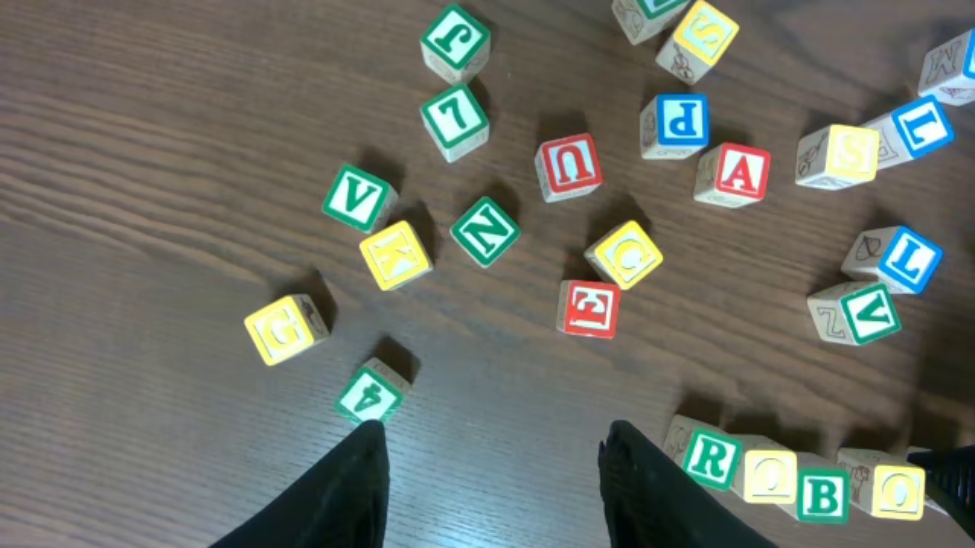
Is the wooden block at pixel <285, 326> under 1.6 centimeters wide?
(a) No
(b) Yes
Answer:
a
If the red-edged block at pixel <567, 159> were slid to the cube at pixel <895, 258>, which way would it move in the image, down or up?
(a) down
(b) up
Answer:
a
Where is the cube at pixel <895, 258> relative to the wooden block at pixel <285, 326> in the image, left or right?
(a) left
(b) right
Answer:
b
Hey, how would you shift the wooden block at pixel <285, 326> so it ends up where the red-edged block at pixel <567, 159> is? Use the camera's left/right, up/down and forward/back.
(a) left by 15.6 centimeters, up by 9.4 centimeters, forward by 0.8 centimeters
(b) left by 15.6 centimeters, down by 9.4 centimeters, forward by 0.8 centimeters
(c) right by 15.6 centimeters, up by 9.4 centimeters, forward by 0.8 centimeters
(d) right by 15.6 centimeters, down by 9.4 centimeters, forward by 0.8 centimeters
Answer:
c
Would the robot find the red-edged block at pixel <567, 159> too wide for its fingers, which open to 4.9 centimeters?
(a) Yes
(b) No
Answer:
b
